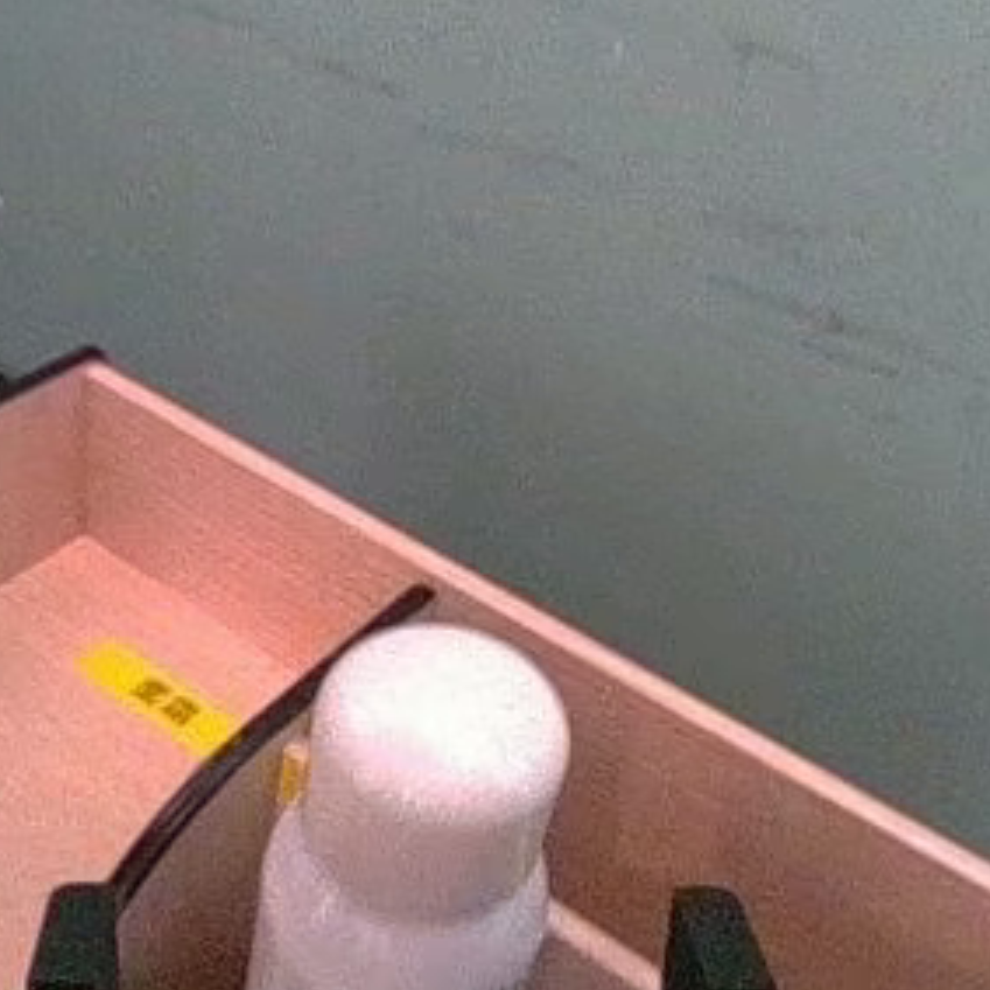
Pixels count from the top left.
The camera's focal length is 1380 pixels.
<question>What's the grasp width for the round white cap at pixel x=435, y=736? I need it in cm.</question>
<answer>3.3 cm</answer>
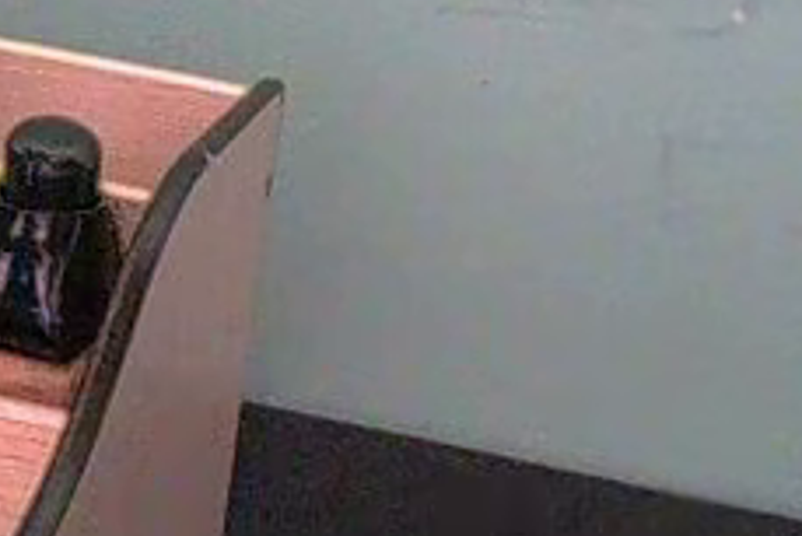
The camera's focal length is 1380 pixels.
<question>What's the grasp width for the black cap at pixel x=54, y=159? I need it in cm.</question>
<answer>1.6 cm</answer>
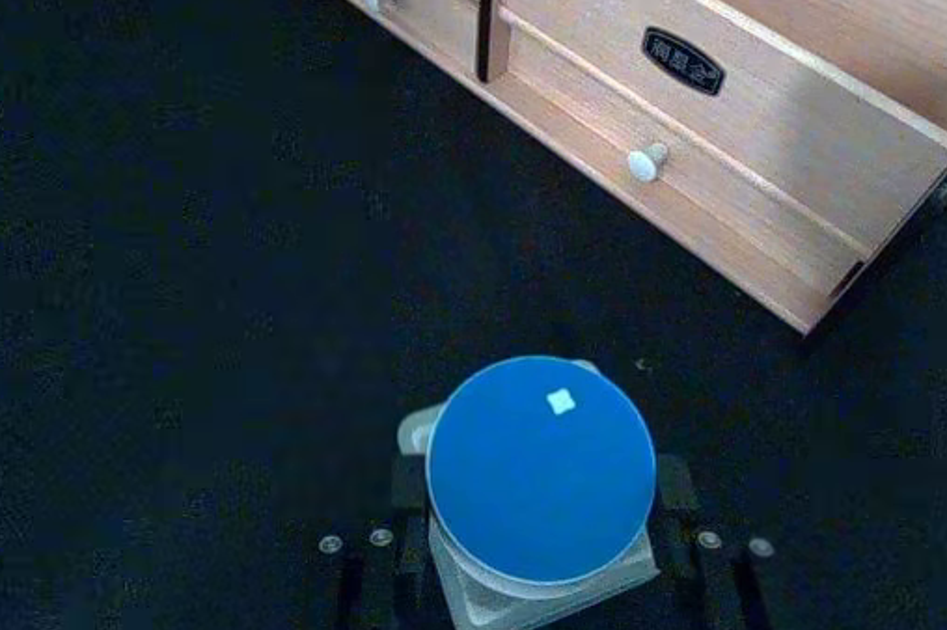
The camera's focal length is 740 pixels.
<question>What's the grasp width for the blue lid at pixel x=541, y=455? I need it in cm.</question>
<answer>4.6 cm</answer>
